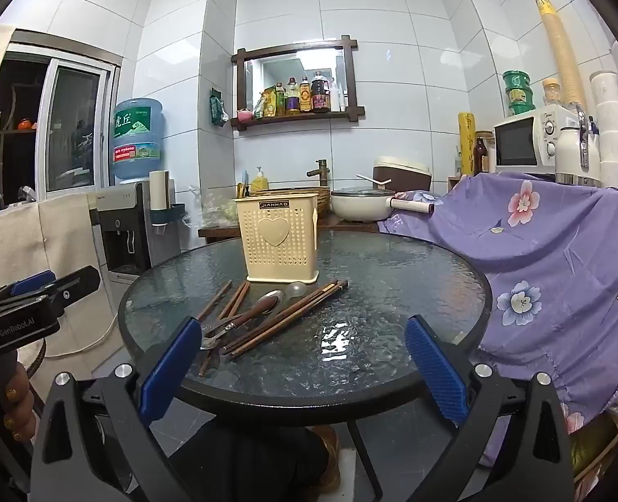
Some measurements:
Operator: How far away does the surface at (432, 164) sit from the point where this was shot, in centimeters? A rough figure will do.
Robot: 128
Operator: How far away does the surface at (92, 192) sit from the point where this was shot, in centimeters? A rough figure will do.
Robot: 86
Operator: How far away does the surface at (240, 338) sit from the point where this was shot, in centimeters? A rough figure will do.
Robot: 28
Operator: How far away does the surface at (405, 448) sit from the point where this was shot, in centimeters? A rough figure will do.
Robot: 60
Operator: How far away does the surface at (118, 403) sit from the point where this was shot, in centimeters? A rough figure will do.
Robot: 5
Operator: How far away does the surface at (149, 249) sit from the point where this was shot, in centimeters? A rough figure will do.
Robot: 95
